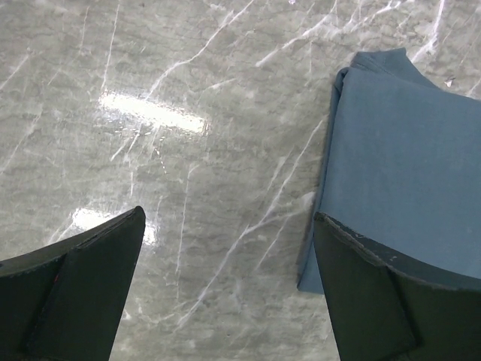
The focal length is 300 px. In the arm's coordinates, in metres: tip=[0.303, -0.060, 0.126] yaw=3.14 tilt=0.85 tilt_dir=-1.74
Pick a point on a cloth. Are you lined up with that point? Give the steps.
Cloth: at (401, 169)
Going straight down, the gripper lands at: (209, 196)
Gap right in the image ≈ 0.180 m
Gap up in the image ≈ 0.026 m
Image right, in the arm's axes = (cos(yaw), sin(yaw)) = (cos(3.14), sin(3.14)) = (-1.000, 0.002)
Image up, in the arm's axes = (-sin(yaw), cos(yaw)) = (-0.002, -1.000)
Move = gap right × image right + gap up × image up = 0.180 × (-1.000, 0.002) + 0.026 × (-0.002, -1.000) = (-0.180, -0.026) m
Goal = tip + move = (0.303, -0.060) + (-0.180, -0.026) = (0.123, -0.086) m
Length of the move = √((-0.180)² + (-0.026)²) = 0.182 m
Lined up (within 0.02 m)? 0.182 ≥ 0.02, so no
